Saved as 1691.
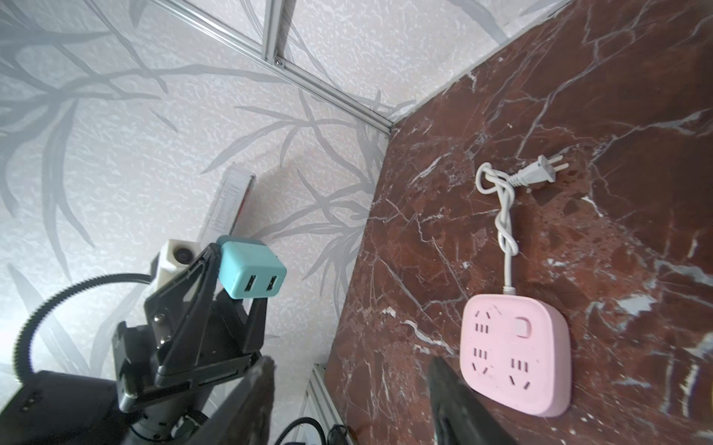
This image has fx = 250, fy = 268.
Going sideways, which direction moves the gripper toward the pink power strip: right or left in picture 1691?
right

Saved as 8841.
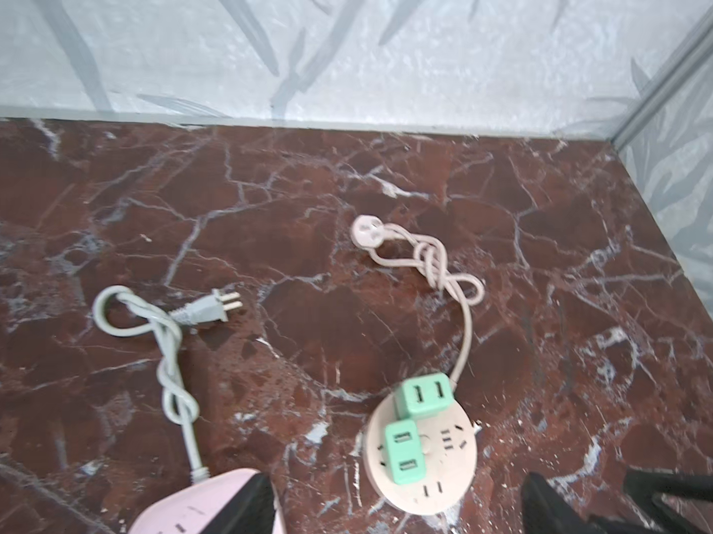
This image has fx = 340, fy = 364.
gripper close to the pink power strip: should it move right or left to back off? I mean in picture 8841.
right

